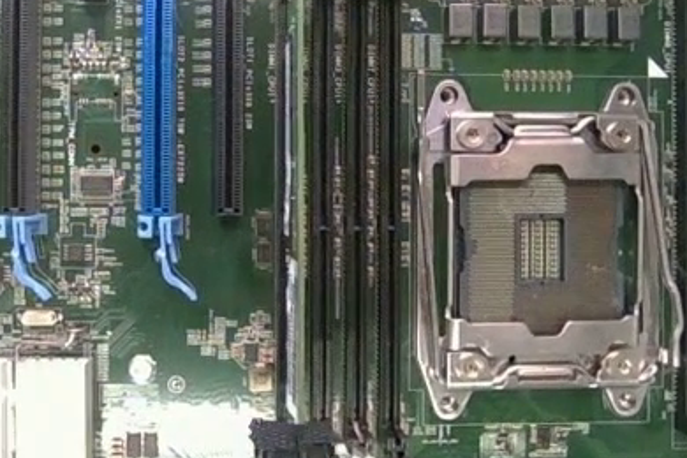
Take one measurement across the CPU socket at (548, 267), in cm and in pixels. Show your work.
True size ≈ 8.4 cm
Edges: (548, 113), (548, 386)
Size in pixels = 386 - 113 = 273 px
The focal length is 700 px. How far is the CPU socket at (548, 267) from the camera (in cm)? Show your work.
Depth = focal length × true size / size in pixels = 700 × 8.4 / 273 = 21.5 cm
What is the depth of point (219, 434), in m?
0.211
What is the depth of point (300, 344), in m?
0.181
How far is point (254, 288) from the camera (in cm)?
21.2
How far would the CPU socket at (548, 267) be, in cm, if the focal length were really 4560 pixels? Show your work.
Depth = focal length × true size / size in pixels = 4560 × 8.4 / 273 = 140.3 cm
